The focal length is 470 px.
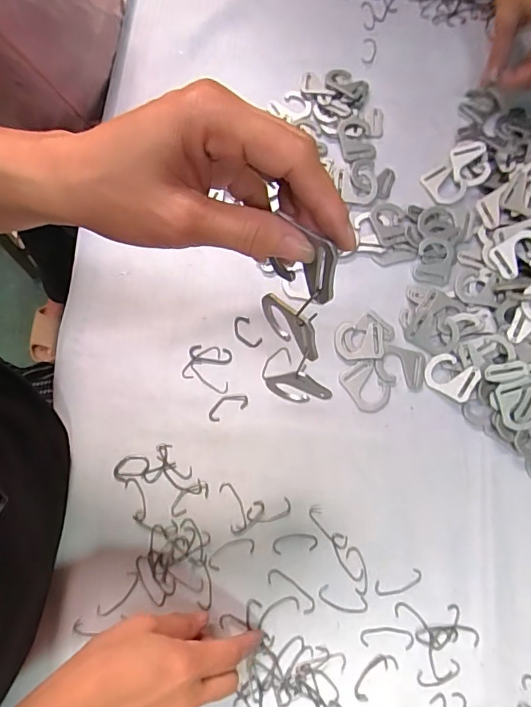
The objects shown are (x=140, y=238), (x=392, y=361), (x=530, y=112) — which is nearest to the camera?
(x=140, y=238)

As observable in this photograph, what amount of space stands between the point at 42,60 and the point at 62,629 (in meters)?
0.470

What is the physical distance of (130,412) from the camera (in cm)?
41.4

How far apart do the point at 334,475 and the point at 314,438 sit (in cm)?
3.6

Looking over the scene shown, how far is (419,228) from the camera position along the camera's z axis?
0.458 metres

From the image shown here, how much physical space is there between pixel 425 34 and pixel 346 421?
0.443 metres

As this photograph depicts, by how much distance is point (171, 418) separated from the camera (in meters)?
0.416

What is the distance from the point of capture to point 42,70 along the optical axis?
1.355ft

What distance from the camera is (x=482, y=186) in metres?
0.472

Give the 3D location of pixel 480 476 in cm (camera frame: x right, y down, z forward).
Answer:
(18.5, 10.6, 40.8)

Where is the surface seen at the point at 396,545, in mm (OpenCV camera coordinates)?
(110, 161, 397)

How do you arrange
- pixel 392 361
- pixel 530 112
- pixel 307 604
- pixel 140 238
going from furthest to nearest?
pixel 530 112 → pixel 392 361 → pixel 307 604 → pixel 140 238

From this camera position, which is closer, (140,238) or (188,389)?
(140,238)

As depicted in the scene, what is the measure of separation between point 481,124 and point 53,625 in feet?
1.996

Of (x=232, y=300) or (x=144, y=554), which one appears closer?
(x=144, y=554)

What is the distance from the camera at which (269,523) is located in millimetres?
398

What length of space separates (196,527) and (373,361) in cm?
21.2

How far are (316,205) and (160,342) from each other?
276 millimetres

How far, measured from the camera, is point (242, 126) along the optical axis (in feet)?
0.586

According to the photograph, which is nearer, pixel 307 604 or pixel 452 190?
pixel 307 604

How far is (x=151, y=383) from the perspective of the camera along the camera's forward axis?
0.423m

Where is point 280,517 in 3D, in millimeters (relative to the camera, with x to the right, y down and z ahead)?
(13, 138, 399)

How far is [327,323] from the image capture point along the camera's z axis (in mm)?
441
